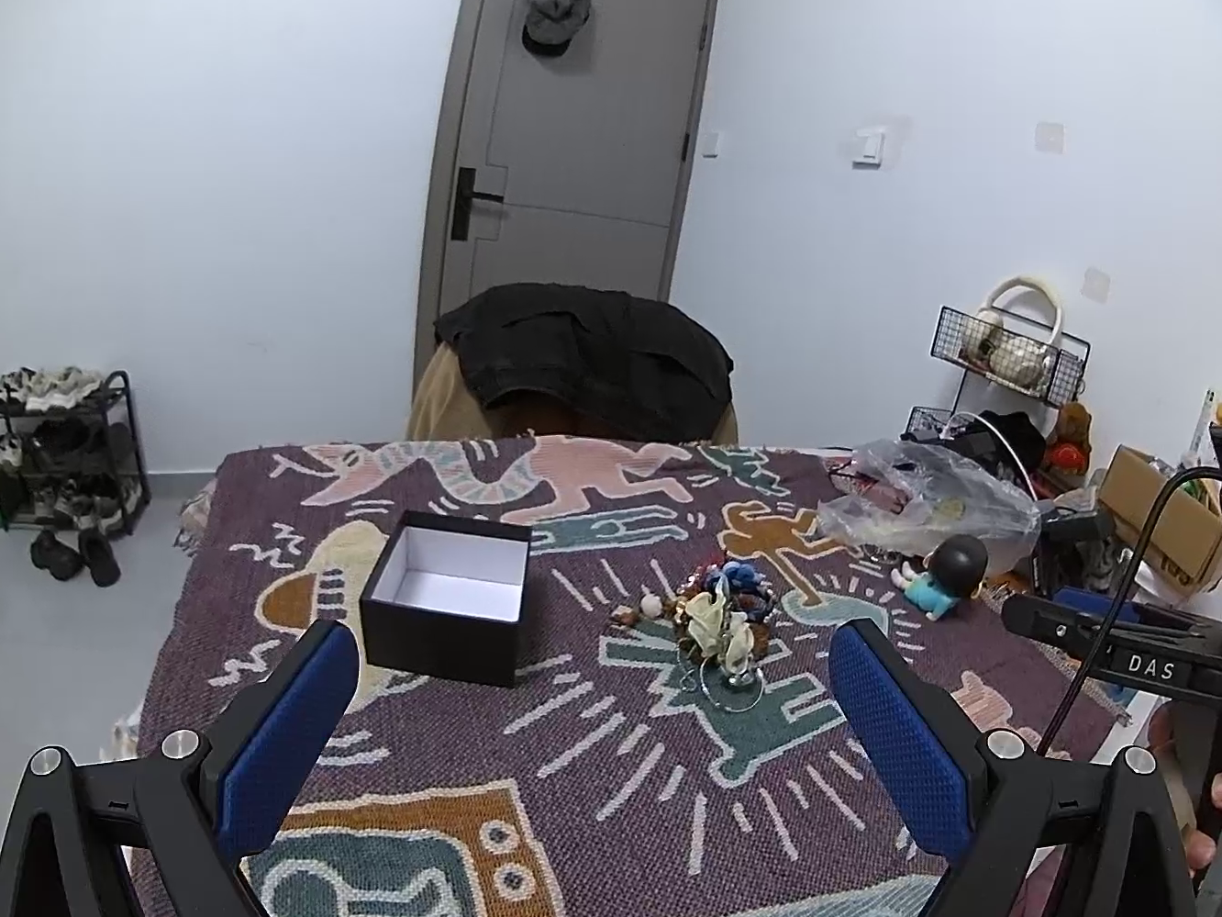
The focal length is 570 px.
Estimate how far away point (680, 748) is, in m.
0.323
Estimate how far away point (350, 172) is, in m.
1.432
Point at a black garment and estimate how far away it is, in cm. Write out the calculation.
Position in the image: (638, 368)
Edge pixels: (435, 324), (729, 387)
Apparent span = sqrt((729 - 435)^2 + (387 - 324)^2) = 301 px
Real span ≈ 48.6 cm
Distance from the camera = focal length * real span / apparent span = 570 * 48.6 / 301 = 92.0 cm
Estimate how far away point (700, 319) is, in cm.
180.6
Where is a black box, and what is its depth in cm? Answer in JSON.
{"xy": [445, 587], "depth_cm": 43.3}
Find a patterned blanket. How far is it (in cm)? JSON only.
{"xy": [583, 836], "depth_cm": 25.6}
